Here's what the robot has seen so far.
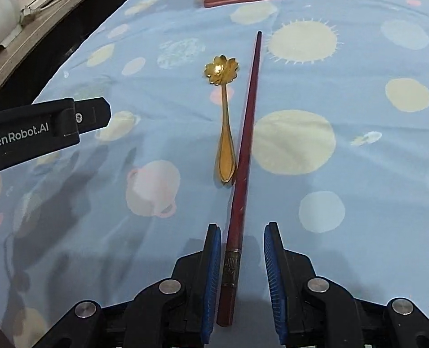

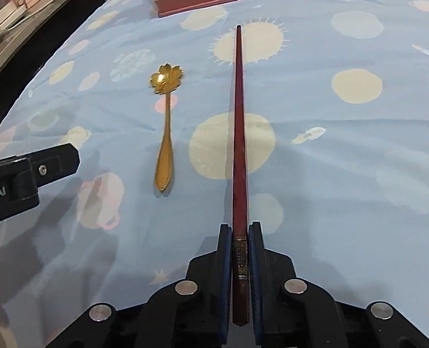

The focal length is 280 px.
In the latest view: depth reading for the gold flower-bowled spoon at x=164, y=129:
19.1 cm.
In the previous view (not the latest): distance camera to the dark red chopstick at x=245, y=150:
17.1 cm.
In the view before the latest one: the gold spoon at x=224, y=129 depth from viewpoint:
18.7 cm.
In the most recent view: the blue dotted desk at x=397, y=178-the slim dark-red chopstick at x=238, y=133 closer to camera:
The blue dotted desk.
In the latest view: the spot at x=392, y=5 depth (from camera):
19.9 cm.
